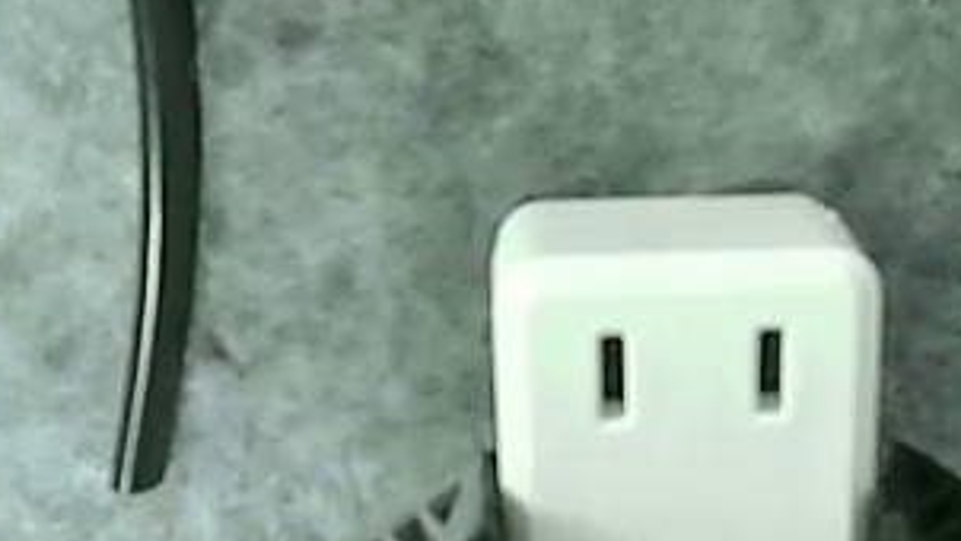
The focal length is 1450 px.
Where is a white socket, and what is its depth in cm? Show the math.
Location: (688, 335)
Endpoints: (507, 517), (867, 517)
Size in the image = 867 - 507 = 360 px
Physical size ≈ 2.6 cm
Distance from the camera = focal length * physical size / size in the image = 1450 * 2.6 / 360 = 10.5 cm
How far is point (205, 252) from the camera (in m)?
0.117
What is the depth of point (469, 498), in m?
0.112
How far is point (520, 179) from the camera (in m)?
0.116
